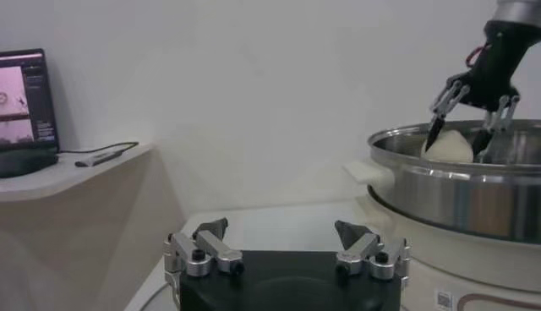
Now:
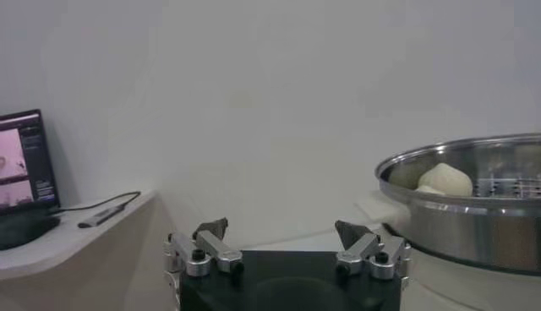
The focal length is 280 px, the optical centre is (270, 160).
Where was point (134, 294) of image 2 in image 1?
[126, 241]
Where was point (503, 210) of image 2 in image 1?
[484, 177]
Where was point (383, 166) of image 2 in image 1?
[376, 137]
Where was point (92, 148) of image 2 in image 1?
[94, 94]
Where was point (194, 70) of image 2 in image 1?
[202, 25]
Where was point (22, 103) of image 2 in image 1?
[25, 40]
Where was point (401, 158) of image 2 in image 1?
[396, 132]
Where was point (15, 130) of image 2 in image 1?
[18, 68]
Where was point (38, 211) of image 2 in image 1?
[38, 150]
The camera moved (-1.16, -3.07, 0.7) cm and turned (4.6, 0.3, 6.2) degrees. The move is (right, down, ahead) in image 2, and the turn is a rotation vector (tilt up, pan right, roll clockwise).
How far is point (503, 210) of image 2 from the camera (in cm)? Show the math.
Same point in image 1: (484, 177)
Lens distortion: small
Corrected for the turn = (484, 177) rotated by (-4.6, -0.3, -6.2) degrees = (485, 176)
Shift in y = 176 − 210 = -34 px
Pixels from centre = 176 − 160 = 16 px
Depth = (focal length × move down − pixels from centre × move ahead) ÷ shift = (280 × (-3.07) − 16 × 0.7) ÷ (-34) = (-859.6 − 11.2) ÷ (-34) = -870.8 ÷ (-34) = 25.6 cm
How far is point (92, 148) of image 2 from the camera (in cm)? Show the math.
Same point in image 1: (94, 94)
Lens distortion: small
Corrected for the turn = (94, 94) rotated by (-4.6, -0.3, -6.2) degrees = (89, 136)
Shift in y = 136 − 148 = -12 px
Pixels from centre = 136 − 160 = -24 px
Depth = (focal length × move down − pixels from centre × move ahead) ÷ shift = (280 × (-3.07) − (-24) × 0.7) ÷ (-12) = (-859.6 − (-16.8)) ÷ (-12) = -842.8 ÷ (-12) = 70.2 cm
